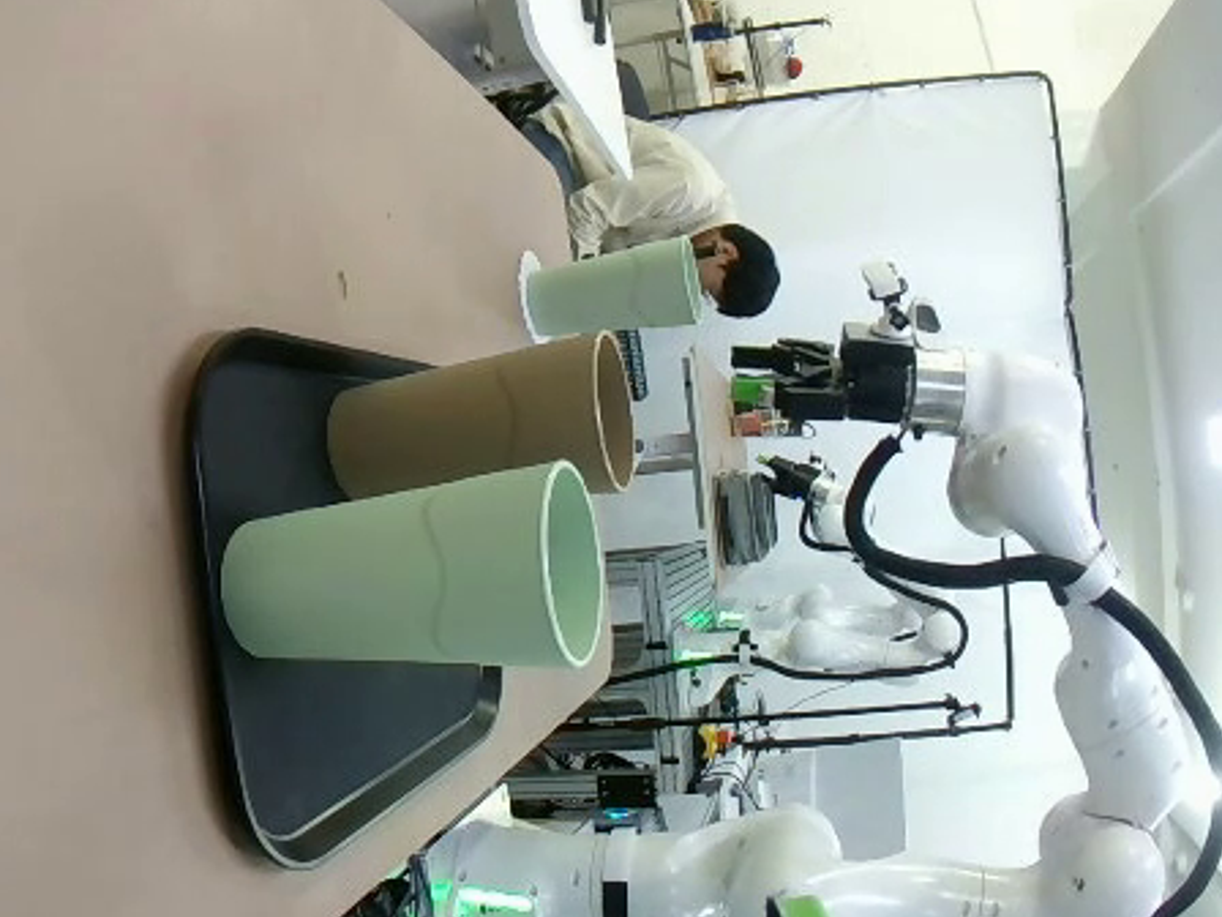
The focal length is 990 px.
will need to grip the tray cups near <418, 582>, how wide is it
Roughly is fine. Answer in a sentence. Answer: For the tray cups near <418, 582>, the width is 7 centimetres.
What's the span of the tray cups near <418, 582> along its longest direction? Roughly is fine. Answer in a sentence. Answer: The longest measurement of the tray cups near <418, 582> is around 17 centimetres.
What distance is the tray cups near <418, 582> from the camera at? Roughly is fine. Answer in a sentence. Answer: The tray cups near <418, 582> has a depth from the camera of 40 centimetres.
